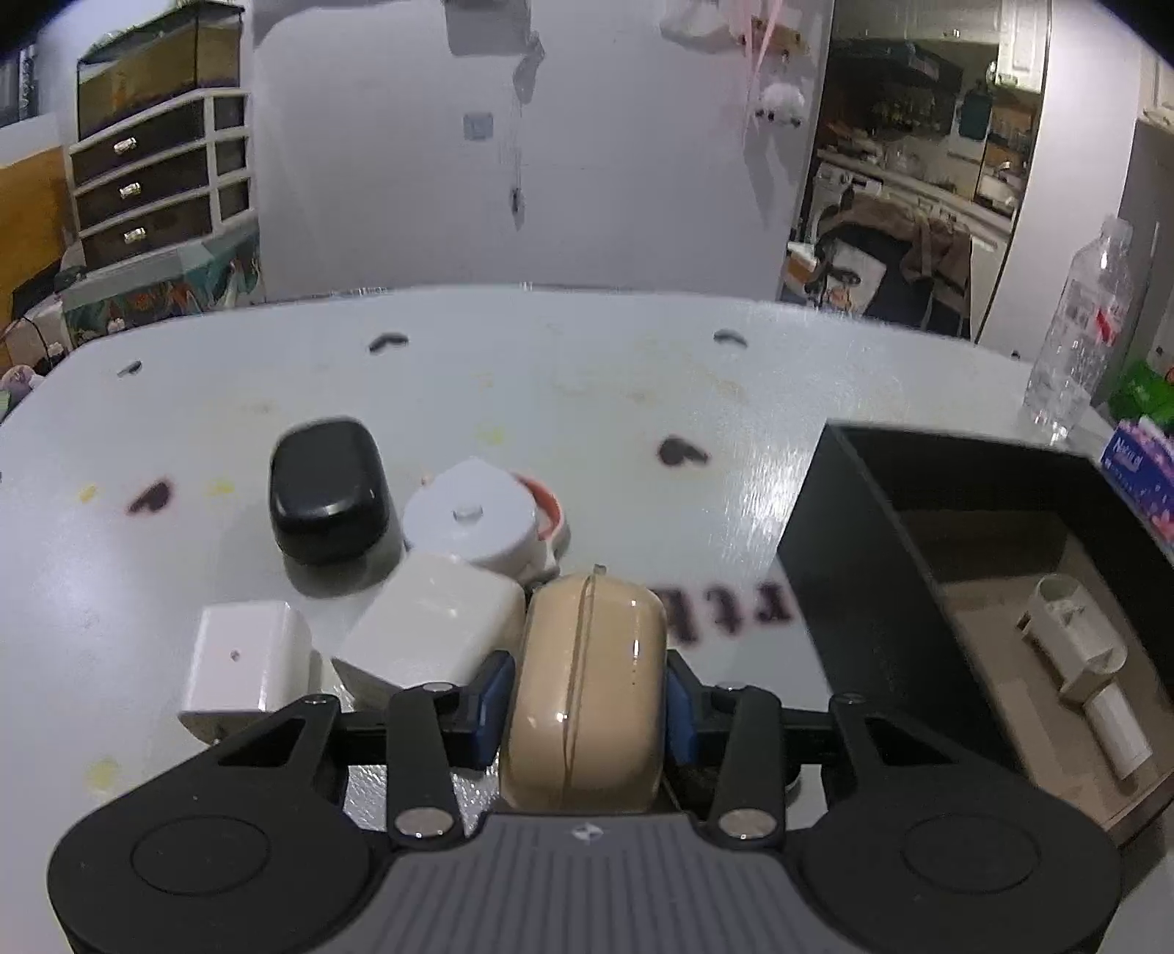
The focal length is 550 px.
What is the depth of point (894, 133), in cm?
214.5
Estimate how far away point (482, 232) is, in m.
0.954
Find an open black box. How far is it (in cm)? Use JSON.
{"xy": [844, 558], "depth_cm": 17.4}
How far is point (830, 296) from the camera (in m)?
1.060
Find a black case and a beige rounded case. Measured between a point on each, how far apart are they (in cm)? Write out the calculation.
Black case: pixel (327, 500), depth ≈ 19.1 cm
Beige rounded case: pixel (588, 646), depth ≈ 12.5 cm
Offset in the image plane ≈ 10.6 cm
Depth offset = 19.1 - 12.5 = 6.6 cm
Total distance = √(offset in the image plane² + depth offset²) = √(10.6² + 6.6²) = 12.5 cm
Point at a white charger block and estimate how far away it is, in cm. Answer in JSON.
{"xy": [434, 632], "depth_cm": 15.6}
